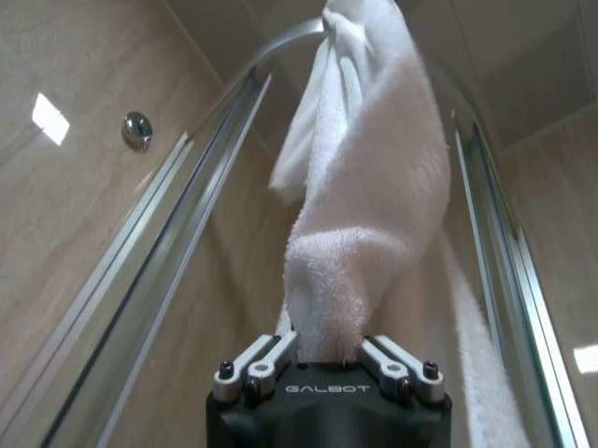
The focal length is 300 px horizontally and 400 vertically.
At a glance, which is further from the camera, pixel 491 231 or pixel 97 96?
pixel 97 96

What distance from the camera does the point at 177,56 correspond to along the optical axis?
3.933ft

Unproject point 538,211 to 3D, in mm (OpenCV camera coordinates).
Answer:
(770, -41, 979)

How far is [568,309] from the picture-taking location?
793mm

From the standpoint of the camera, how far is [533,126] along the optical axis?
1.143 meters

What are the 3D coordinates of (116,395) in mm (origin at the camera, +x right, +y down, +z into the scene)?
(-232, 157, 379)

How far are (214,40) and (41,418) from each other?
43.11 inches

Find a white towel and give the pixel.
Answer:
[374, 187]

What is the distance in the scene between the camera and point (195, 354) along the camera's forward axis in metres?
0.939

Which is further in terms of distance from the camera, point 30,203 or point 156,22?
point 156,22

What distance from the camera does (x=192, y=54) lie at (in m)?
1.263

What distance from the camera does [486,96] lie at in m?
1.133

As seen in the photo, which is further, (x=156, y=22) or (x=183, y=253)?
(x=156, y=22)

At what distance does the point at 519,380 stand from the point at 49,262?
972mm

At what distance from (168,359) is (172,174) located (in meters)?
0.439

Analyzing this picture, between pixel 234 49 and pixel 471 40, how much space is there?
0.888 metres

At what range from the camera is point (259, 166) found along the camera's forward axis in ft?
4.595

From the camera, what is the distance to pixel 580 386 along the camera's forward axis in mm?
705
